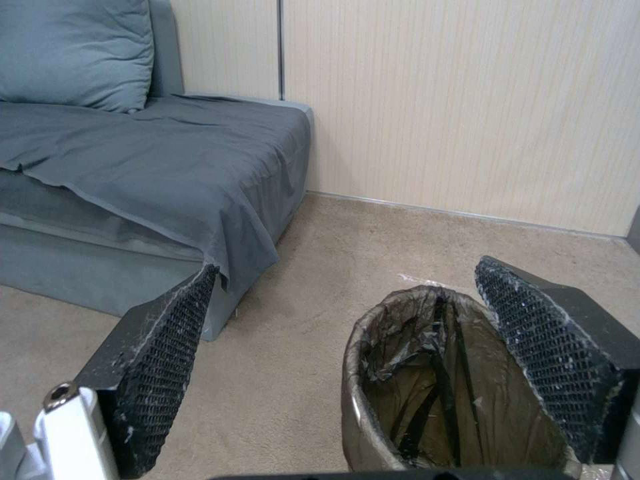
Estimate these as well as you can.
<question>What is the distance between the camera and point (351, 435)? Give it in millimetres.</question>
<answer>361</answer>
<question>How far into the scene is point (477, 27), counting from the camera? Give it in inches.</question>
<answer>42.6</answer>
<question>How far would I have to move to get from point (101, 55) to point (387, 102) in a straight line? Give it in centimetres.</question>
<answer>100.9</answer>
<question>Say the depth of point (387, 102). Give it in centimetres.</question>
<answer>124.2</answer>
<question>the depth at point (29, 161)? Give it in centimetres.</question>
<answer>71.3</answer>
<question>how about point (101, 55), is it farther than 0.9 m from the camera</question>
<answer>yes</answer>
